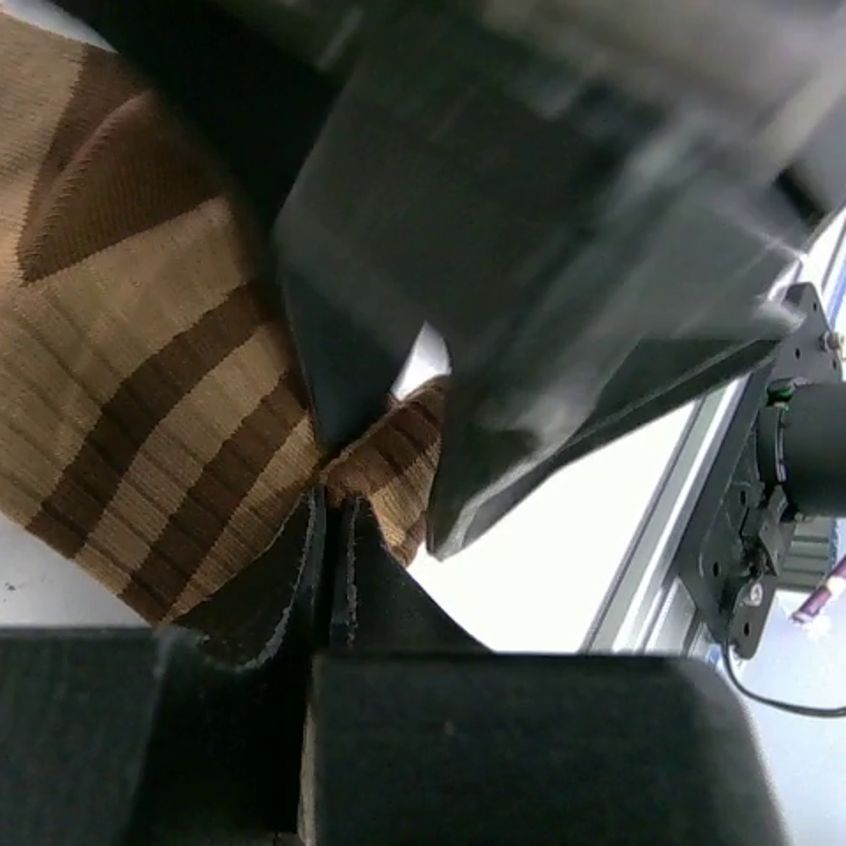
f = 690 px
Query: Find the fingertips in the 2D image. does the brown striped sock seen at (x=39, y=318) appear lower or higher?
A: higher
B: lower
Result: A
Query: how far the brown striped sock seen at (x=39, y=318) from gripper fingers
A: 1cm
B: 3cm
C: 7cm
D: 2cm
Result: C
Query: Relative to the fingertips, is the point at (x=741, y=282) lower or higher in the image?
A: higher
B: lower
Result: A
